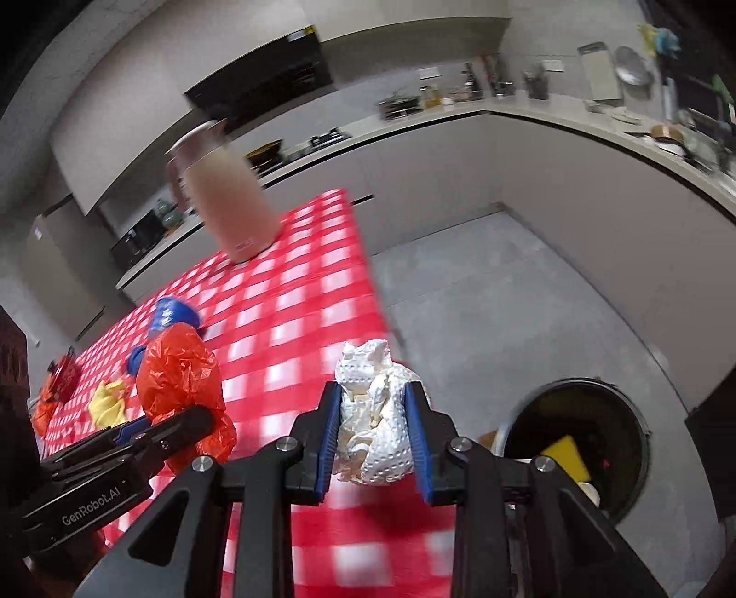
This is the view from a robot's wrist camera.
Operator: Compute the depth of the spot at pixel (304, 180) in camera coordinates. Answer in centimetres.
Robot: 147.1 cm
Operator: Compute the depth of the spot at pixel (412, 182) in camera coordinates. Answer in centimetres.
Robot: 160.3 cm
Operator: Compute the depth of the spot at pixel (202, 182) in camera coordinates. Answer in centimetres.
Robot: 35.5 cm
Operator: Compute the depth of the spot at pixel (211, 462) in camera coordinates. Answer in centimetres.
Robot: 6.4 cm
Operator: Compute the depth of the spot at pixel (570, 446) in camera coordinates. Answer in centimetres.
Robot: 36.9 cm
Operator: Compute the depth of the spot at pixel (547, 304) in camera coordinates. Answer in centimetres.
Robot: 119.2 cm
